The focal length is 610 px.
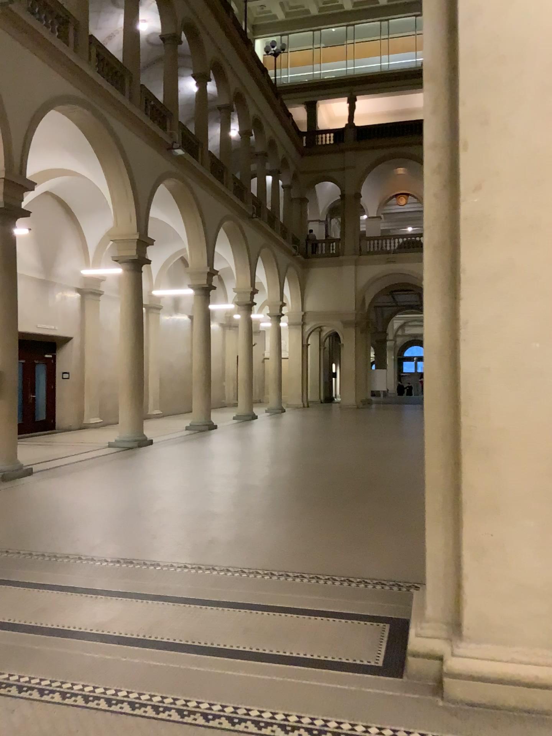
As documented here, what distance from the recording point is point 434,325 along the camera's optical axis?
327 cm

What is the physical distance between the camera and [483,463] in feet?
10.0

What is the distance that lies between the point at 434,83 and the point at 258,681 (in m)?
3.29

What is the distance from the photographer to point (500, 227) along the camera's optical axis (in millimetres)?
3010

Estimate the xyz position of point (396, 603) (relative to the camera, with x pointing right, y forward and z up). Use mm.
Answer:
(833, 4176, -1665)

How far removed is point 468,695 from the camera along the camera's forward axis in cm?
296

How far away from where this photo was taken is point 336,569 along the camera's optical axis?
15.8 ft

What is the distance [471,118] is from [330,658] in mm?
2964

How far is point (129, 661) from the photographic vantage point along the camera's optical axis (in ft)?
11.0

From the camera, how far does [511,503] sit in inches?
117

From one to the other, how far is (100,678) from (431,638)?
5.67 feet

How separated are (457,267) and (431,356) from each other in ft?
1.62

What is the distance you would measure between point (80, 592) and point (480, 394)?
10.3 ft

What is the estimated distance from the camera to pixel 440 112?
3.26m

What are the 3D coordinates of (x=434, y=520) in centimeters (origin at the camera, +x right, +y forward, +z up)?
(84, 322, -85)

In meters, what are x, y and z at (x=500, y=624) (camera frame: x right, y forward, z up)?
(1.10, 2.99, -1.29)

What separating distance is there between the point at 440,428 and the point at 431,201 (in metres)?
1.21

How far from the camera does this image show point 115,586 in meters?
4.51
